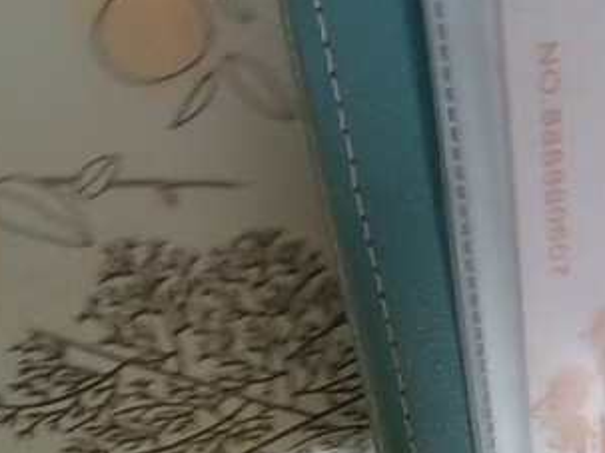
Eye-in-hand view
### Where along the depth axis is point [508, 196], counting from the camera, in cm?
About 8.4 cm.

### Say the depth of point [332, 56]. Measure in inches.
It's roughly 3.2 in from the lens.

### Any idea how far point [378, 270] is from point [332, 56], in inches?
They're about 0.9 in apart.

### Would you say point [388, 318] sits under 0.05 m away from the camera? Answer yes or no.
no

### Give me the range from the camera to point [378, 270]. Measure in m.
That's 0.083 m.

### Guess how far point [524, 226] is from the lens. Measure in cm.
Roughly 8.5 cm from the viewpoint.

